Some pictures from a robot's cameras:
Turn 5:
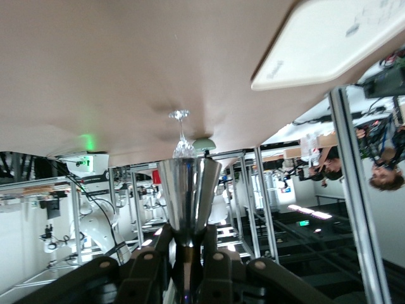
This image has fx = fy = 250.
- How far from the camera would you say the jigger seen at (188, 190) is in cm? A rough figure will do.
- 14 centimeters
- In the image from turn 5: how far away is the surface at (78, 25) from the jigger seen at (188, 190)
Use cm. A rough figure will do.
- 30 centimeters
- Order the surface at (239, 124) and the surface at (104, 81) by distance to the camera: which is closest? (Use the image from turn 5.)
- the surface at (104, 81)
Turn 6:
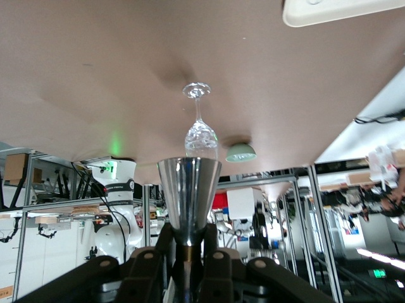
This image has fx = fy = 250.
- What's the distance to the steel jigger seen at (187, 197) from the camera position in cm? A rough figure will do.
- 14 centimeters
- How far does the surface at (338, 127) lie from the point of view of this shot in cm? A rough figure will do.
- 96 centimeters
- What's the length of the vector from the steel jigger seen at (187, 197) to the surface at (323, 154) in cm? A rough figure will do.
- 143 centimeters
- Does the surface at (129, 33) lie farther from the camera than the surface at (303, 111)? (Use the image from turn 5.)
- no
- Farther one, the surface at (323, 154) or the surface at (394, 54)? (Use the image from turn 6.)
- the surface at (323, 154)
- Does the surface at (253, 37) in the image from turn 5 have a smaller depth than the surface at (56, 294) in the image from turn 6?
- no
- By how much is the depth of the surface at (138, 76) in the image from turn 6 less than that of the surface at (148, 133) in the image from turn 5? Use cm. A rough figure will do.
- 44 centimeters
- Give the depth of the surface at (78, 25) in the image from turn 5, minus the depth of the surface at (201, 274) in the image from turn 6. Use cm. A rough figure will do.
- 18 centimeters
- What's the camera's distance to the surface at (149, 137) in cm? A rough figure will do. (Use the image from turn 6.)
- 89 centimeters
